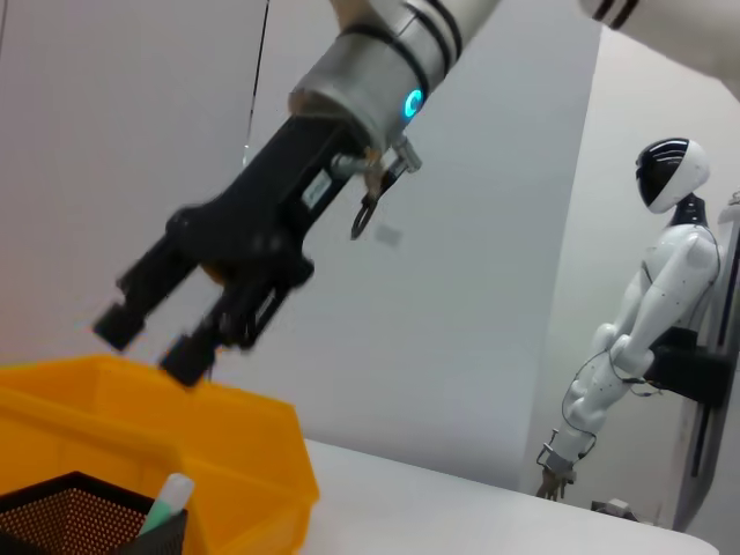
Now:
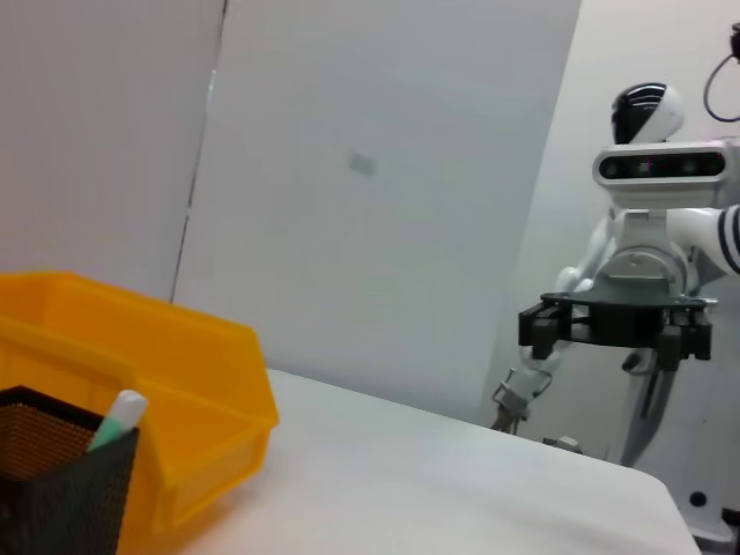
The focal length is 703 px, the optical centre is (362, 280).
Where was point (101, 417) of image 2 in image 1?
[151, 501]
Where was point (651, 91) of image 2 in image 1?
[674, 146]
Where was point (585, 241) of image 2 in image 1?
[619, 297]
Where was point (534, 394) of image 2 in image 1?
[580, 456]
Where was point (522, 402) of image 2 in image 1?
[567, 465]
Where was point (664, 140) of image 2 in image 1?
[691, 193]
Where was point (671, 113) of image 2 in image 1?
[696, 167]
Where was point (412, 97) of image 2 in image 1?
[435, 171]
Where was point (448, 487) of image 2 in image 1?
out of view
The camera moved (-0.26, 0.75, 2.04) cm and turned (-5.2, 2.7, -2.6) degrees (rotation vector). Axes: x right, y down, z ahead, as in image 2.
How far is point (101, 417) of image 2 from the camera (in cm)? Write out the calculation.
In image 1: (151, 501)
Lens distortion: small
Corrected for the turn = (151, 501) rotated by (5.2, -2.7, 2.6) degrees = (111, 425)
Parallax in x = 111 - 101 = 10 px
Pixels from centre = 111 - 362 = -251 px
Depth = (focal length * move right - pixels from centre * move ahead) / parallax = (703 * (-0.26) - (-251) * 2.04) / 10 = (-182.78 - (-512.04)) / 10 = 329.26 / 10 = 32.9 cm
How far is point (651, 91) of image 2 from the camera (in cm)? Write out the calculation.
In image 1: (674, 146)
Lens distortion: small
Corrected for the turn = (674, 146) rotated by (5.2, -2.7, 2.6) degrees = (648, 96)
Parallax in y = 96 - 91 = 5 px, too small to triangulate
Estimated depth: about 196.3 cm
